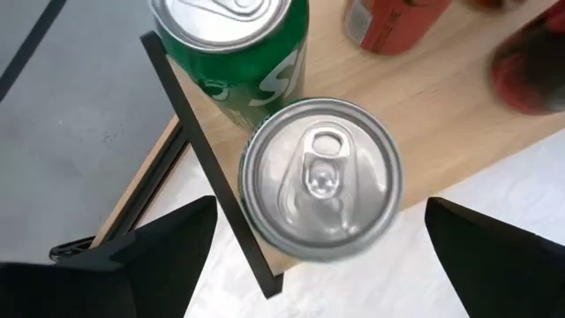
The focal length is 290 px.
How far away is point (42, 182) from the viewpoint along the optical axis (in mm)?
1271

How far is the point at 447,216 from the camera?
0.09 meters

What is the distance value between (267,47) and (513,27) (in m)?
0.22

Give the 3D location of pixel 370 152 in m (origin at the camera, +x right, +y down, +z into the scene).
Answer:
(0.029, -0.003, 0.098)

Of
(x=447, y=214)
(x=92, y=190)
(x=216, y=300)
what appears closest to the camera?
(x=447, y=214)

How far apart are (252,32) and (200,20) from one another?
0.063ft

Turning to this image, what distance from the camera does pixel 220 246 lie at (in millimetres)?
358

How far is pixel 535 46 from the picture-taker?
0.17 m

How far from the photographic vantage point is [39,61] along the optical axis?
4.299 ft

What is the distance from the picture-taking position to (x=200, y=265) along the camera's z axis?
0.317 feet

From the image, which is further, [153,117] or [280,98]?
[153,117]

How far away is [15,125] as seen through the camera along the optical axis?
1.29m

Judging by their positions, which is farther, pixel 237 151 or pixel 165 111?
pixel 165 111

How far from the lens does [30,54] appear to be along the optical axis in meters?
1.31

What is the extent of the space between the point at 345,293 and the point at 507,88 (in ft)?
0.95

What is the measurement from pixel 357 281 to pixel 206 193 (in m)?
0.23

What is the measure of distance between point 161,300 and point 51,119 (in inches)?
63.40

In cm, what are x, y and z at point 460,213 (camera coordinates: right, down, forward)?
(5.3, 1.6, 8.6)

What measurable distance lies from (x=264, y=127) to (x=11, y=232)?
170.5 centimetres

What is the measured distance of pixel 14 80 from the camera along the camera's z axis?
1.31m

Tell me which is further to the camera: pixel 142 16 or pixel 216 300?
pixel 142 16

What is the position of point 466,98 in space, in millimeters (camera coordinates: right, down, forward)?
(138, -48, 215)

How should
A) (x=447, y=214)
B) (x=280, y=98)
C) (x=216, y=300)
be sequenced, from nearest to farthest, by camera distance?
(x=447, y=214), (x=280, y=98), (x=216, y=300)
